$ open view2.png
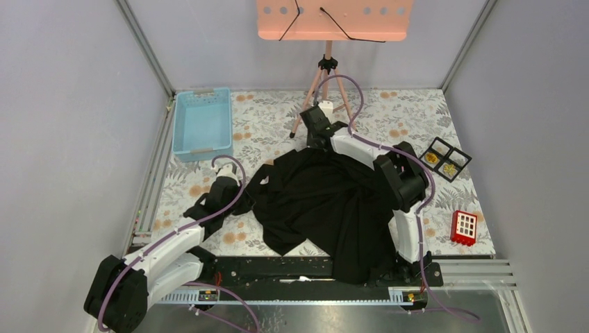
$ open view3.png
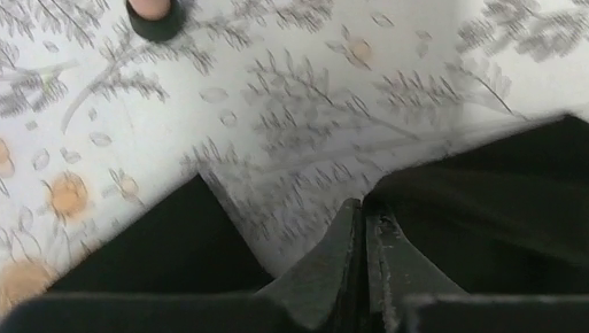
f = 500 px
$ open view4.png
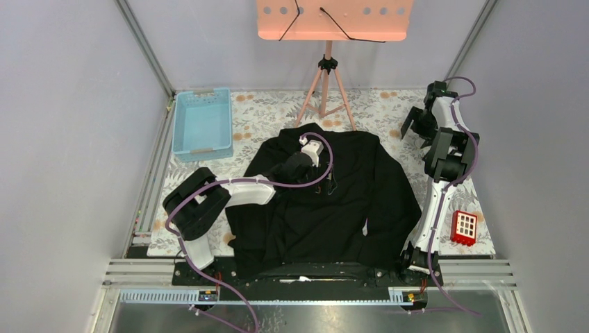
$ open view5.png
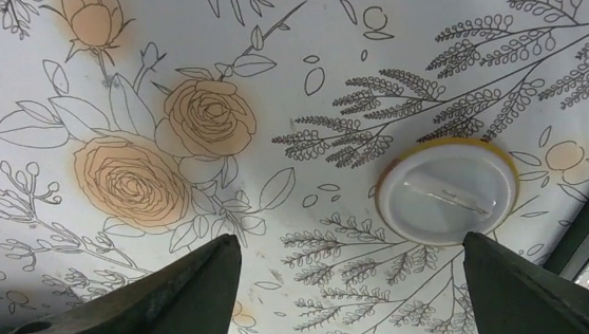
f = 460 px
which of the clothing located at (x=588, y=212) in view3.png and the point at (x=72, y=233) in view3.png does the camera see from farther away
the point at (x=72, y=233) in view3.png
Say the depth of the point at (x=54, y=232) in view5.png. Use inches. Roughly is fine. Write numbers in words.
seven inches
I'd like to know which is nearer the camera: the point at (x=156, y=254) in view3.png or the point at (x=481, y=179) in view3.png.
the point at (x=481, y=179) in view3.png
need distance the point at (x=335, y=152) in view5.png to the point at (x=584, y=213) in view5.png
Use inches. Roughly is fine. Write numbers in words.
three inches
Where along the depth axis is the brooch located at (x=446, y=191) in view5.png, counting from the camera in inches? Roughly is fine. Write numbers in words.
five inches
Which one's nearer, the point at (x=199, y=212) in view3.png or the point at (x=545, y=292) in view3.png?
the point at (x=545, y=292) in view3.png
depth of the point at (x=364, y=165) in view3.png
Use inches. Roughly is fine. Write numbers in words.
eight inches
